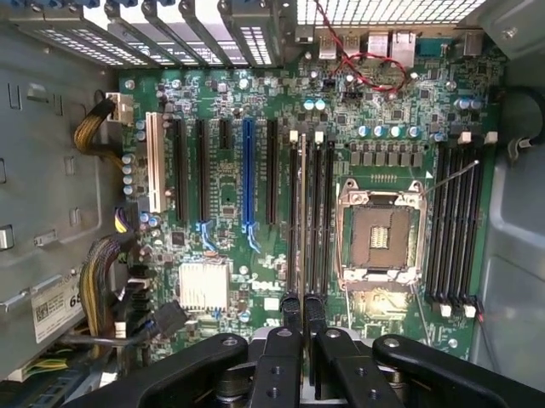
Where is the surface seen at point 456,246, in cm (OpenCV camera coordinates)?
(16.0, 3.4, 28.8)

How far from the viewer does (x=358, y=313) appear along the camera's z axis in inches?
12.18

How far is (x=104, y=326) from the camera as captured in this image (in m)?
0.247

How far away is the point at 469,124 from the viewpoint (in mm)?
275

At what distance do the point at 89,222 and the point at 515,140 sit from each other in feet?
1.118

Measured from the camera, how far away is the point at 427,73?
272mm

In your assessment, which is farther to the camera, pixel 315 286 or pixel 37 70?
pixel 315 286

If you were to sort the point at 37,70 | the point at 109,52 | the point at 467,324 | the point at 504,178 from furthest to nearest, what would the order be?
the point at 467,324, the point at 504,178, the point at 109,52, the point at 37,70

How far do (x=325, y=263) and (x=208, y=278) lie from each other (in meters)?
0.107

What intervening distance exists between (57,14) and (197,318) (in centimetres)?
25.9

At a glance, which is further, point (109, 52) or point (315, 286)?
point (315, 286)

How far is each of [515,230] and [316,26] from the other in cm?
21.4

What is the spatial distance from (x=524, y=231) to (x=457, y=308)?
84 mm

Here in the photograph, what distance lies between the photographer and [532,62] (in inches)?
9.25

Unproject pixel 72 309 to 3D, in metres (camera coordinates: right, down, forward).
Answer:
(-0.153, 0.079, 0.255)

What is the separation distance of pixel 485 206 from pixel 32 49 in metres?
0.355

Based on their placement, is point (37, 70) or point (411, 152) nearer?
point (37, 70)

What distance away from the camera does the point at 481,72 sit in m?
0.269

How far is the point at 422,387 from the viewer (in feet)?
0.303

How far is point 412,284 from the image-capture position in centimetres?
29.5

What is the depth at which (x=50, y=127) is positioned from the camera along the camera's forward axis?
22.4 cm

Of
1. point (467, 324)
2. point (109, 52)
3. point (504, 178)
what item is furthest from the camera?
point (467, 324)

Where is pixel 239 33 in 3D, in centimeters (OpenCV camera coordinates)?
(-1.9, -10.3, 19.6)
